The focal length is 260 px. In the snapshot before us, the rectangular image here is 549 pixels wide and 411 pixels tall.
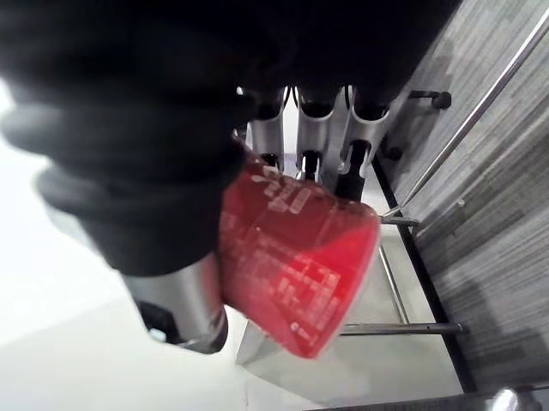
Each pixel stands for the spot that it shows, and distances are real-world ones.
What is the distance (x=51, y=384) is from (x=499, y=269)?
119.0cm

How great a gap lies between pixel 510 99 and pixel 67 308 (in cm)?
132.8

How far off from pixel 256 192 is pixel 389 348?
0.916m

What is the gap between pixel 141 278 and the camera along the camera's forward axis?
0.219 ft

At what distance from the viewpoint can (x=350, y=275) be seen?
8.3cm

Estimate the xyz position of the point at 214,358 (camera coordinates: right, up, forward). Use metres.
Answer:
(-0.141, -0.387, 0.705)

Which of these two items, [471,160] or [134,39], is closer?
[134,39]

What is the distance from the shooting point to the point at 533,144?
2.084 ft

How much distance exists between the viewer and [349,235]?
8.8 cm

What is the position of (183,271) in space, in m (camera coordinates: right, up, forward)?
(-0.022, -0.015, 0.068)

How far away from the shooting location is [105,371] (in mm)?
650

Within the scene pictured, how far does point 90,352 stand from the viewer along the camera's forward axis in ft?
2.182

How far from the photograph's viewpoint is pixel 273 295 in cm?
8.7

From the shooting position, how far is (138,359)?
67.5 centimetres

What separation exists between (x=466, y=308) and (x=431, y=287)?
0.137 meters

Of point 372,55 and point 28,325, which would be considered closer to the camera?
point 372,55

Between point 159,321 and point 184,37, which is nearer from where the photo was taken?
point 184,37

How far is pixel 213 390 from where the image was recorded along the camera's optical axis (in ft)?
2.194

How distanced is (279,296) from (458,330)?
3.286ft

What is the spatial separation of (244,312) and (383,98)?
0.090 metres

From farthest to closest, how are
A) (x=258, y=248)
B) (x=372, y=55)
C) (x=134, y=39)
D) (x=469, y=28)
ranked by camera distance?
(x=469, y=28) → (x=258, y=248) → (x=372, y=55) → (x=134, y=39)

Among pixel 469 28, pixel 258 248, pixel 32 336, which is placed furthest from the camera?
pixel 469 28

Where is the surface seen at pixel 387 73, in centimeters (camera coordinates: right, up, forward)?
(3.2, 3.8, 6.9)
